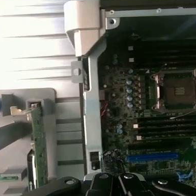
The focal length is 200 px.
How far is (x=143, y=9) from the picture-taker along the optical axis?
0.684 feet

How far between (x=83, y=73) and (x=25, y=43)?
206mm

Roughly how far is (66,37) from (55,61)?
0.05m

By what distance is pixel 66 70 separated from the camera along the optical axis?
377 mm

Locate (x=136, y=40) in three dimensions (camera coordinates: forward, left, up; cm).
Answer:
(34.2, -6.5, 9.8)

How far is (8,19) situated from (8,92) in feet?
0.44

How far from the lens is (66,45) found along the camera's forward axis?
1.232ft

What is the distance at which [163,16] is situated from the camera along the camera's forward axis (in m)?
0.21

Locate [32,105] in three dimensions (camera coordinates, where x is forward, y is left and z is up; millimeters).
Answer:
(321, 105, -12)

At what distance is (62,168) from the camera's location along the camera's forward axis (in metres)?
0.38

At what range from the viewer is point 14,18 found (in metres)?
0.37

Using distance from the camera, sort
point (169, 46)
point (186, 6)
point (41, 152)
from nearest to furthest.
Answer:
point (186, 6) < point (41, 152) < point (169, 46)

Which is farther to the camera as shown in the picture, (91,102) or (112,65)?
(112,65)

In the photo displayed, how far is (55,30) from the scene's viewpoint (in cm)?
37.4

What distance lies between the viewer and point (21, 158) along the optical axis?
1.231 feet

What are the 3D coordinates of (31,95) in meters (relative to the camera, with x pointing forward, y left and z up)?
(0.374, 0.123, 0.005)

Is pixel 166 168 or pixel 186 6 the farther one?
pixel 166 168

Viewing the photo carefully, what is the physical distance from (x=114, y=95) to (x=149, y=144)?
0.11 meters

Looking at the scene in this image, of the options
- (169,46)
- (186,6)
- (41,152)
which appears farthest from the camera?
(169,46)

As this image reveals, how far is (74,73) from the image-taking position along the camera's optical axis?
0.735 ft

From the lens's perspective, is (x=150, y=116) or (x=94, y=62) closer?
(x=94, y=62)

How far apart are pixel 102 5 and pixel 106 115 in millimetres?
195

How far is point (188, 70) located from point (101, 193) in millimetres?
327
